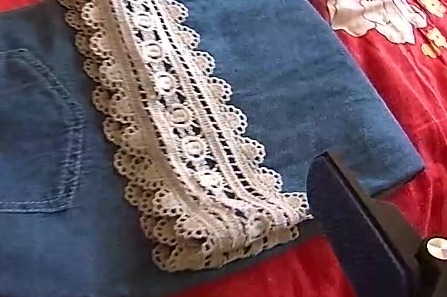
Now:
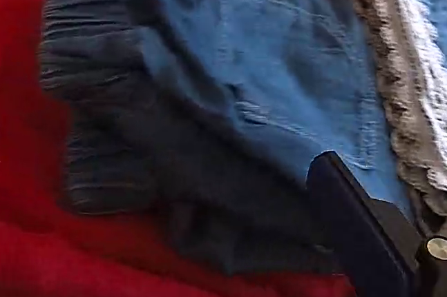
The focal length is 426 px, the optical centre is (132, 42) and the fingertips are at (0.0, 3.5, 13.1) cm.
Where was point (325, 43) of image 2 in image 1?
[19, 80]
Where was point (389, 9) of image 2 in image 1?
[101, 13]
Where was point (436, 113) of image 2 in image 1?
[175, 116]
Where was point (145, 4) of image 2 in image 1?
out of view
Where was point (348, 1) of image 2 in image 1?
[62, 17]
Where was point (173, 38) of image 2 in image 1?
out of view
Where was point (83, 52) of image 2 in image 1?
out of view
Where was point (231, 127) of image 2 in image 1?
out of view
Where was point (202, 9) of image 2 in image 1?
out of view
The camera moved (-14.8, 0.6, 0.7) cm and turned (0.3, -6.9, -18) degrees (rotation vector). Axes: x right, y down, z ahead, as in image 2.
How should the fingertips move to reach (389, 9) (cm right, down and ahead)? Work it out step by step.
In image 1: (101, 13)
Lens distortion: too large to triangulate
Depth ≈ 23.8 cm
Right of the camera ≈ 16.6 cm
Down from the camera ≈ -2.1 cm
Offset = (right, down, depth) − fingertips = (16.6, -2.1, 23.8) − (0.0, 3.5, 13.1) = (16.6, -5.6, 10.7) cm
Is that point where the fingertips would close? no
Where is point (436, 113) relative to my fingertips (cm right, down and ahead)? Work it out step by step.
In image 1: (175, 116)
Lens distortion: too large to triangulate
Depth ≈ 20.5 cm
Right of the camera ≈ 18.2 cm
Down from the camera ≈ 4.3 cm
Offset = (right, down, depth) − fingertips = (18.2, 4.3, 20.5) − (0.0, 3.5, 13.1) = (18.2, 0.8, 7.4) cm
Is that point where the fingertips would close? no
